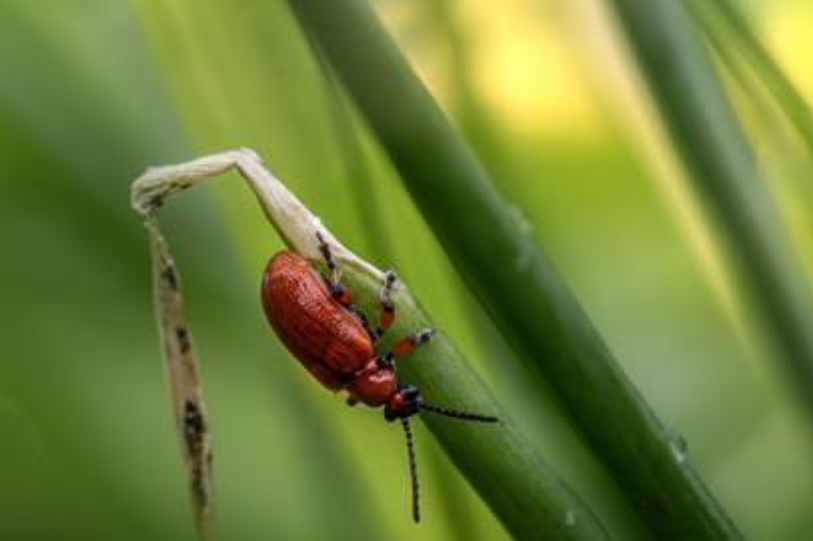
est. distance point (5, 435) to the red beetle near (345, 341) = 0.015 m.
the red beetle near (345, 341) camera distance = 0.070 m.
farther of point (517, 259) and point (89, 389) = Point (89, 389).
point (141, 111) depth estimate = 0.077 m.
distance between point (517, 259) and point (89, 389) = 0.029 m.
camera-to-point (5, 435) distance = 0.073 m.
